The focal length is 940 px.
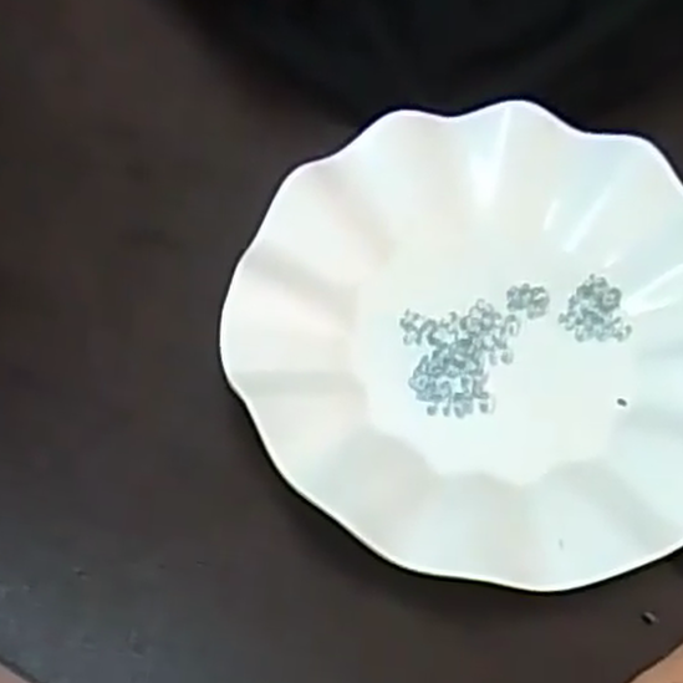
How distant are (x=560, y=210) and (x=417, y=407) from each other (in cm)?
9.8

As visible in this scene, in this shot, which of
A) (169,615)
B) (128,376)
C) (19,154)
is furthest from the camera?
(19,154)

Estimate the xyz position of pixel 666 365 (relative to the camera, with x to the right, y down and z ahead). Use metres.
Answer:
(0.116, 0.009, 0.348)

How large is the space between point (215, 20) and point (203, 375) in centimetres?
17.3

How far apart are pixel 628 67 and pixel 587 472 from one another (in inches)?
7.07

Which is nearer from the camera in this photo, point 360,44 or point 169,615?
point 169,615

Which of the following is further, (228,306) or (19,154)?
(19,154)

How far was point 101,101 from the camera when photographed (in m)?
0.41

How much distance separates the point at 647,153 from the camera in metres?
0.37

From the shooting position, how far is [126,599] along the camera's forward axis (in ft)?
1.02

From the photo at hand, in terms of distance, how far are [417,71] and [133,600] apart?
23.5cm

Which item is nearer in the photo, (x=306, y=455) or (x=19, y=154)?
(x=306, y=455)

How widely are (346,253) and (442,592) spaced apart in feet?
0.43

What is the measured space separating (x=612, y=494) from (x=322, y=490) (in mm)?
98

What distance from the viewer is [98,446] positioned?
334 millimetres

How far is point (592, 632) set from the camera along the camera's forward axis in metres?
0.31

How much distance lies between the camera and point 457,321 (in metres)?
0.36

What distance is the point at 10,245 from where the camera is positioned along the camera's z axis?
370mm

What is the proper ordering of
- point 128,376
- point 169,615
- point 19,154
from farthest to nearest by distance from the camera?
point 19,154 → point 128,376 → point 169,615

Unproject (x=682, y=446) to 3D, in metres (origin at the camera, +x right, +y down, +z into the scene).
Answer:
(0.116, 0.036, 0.329)

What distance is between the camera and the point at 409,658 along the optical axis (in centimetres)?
30.9

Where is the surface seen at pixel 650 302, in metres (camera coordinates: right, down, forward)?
(0.113, -0.013, 0.358)

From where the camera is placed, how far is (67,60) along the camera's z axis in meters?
0.42
